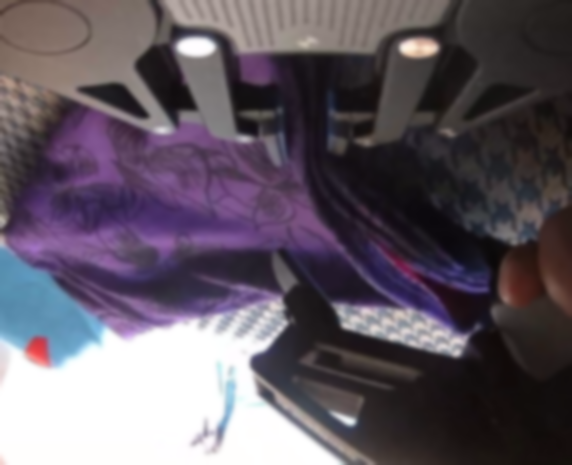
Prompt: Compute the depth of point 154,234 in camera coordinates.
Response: About 29.6 cm

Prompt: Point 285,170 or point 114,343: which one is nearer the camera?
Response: Point 285,170

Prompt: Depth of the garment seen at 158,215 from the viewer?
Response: About 28.4 cm

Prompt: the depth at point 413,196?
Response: About 19.0 cm

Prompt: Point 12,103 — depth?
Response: About 24.9 cm

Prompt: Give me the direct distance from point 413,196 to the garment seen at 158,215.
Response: About 19.0 cm

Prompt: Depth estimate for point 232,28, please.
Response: About 5.5 cm

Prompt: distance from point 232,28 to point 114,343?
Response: About 60.7 cm

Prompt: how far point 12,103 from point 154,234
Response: About 17.6 cm

